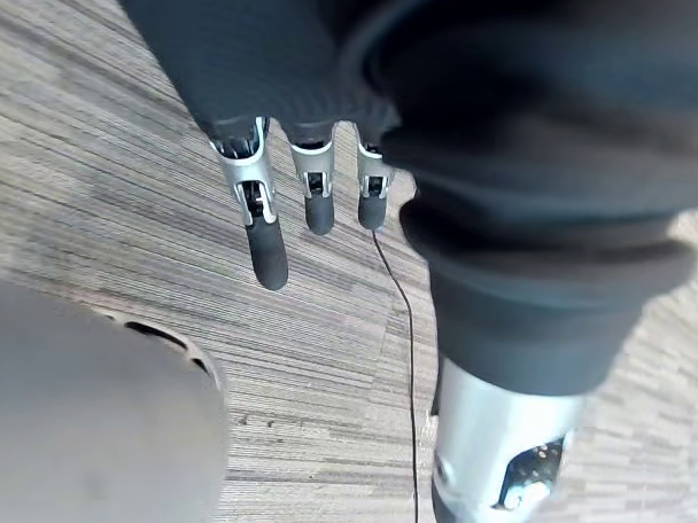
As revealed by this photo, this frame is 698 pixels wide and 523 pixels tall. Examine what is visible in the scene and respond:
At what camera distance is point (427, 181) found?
67 mm

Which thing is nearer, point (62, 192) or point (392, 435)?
point (62, 192)

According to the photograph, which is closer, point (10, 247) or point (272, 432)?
point (10, 247)

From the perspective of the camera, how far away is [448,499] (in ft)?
0.301

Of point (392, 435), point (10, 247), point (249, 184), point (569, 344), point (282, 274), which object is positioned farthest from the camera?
point (392, 435)

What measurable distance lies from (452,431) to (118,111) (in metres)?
0.579

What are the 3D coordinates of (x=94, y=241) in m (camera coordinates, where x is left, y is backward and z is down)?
(0.338, -0.473, -0.026)

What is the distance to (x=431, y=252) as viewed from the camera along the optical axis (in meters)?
0.068

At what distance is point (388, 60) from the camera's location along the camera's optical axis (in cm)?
6.3

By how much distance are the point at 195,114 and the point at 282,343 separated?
55.6 centimetres

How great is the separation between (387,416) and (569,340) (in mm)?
747

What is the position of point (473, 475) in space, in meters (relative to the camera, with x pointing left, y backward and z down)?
(-0.038, -0.104, 0.066)

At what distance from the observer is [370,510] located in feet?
2.334

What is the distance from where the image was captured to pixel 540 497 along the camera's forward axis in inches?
4.01

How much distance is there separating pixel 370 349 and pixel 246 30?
26.79 inches

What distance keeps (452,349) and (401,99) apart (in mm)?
50

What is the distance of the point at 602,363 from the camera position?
6.4 cm

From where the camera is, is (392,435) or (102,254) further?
(392,435)

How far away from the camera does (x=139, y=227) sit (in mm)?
498

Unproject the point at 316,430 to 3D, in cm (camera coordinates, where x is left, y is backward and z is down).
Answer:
(6.2, -64.8, 32.0)

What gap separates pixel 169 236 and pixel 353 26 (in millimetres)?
525

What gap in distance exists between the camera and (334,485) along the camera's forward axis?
0.669m

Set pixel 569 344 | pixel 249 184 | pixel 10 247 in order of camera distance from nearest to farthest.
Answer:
pixel 569 344, pixel 249 184, pixel 10 247
